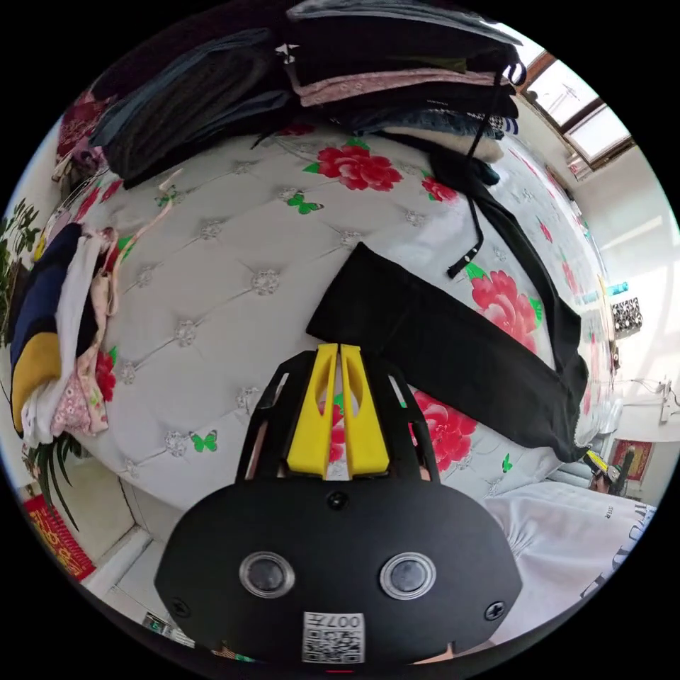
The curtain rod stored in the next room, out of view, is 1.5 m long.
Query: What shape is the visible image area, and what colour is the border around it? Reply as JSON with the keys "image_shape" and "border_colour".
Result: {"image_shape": "circular", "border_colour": "black"}
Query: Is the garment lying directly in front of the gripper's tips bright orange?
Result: No, it's black.
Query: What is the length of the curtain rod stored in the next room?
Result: 1.5 m
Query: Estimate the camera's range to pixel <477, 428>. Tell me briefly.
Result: Along the camera's viewing axis, pixel <477, 428> is 232 mm out.
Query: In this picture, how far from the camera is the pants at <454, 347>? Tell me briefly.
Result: Looking through the camera, the pants at <454, 347> is about 236 mm away.
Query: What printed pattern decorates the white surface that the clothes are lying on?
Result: It is printed with large red flowers and green butterflies.
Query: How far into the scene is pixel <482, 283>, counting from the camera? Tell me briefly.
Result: The distance from the camera to pixel <482, 283> is 260 mm.
